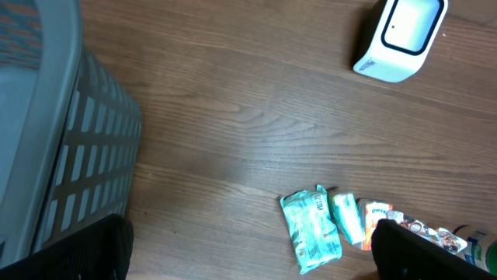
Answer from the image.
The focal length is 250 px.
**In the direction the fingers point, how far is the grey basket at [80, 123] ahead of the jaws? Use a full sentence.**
Along the tool axis, the grey basket at [80, 123] sits beyond the tool tip by 8.8 cm.

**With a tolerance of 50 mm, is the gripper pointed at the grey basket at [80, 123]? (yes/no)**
no

